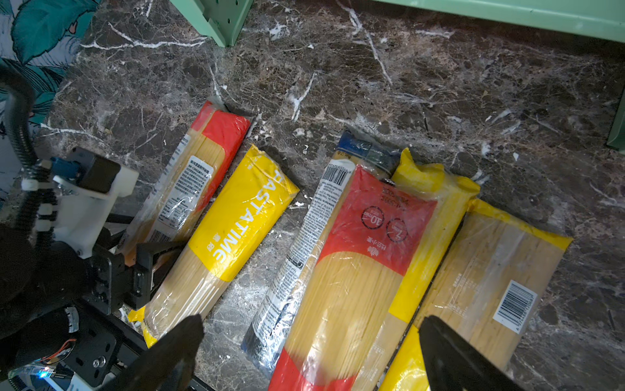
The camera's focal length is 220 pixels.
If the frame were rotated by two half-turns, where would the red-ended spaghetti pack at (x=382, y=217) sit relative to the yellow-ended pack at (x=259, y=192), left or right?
right
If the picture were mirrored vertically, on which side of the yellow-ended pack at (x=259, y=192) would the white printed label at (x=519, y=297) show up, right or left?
right
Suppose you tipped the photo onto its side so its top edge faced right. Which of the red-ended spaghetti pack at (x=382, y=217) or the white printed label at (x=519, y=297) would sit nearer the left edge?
the white printed label
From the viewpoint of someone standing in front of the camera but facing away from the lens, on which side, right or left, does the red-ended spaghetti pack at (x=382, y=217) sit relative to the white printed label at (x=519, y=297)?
left
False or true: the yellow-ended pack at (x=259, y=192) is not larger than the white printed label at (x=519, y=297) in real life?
false
